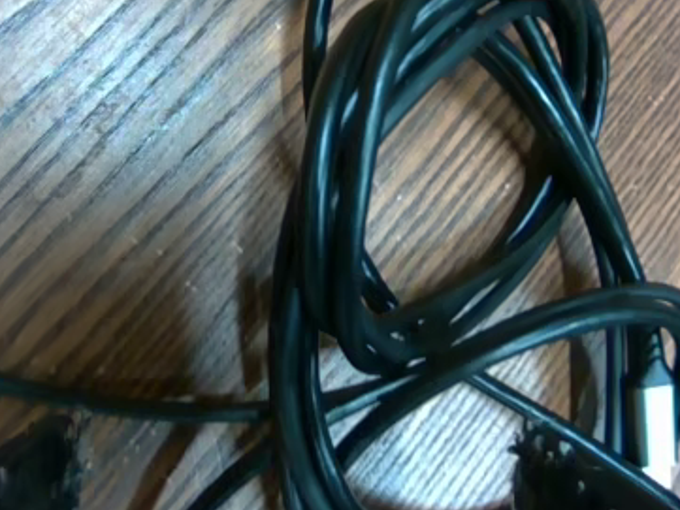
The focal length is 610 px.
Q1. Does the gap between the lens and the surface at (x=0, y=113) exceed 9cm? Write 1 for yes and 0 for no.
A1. 1

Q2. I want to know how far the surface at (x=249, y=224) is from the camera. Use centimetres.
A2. approx. 13.2cm

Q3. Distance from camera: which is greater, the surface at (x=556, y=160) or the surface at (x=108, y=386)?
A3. the surface at (x=556, y=160)

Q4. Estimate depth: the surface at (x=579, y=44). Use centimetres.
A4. approx. 13.1cm

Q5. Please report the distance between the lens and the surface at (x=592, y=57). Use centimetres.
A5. approx. 13.9cm

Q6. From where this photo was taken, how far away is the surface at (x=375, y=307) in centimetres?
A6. approx. 13.9cm

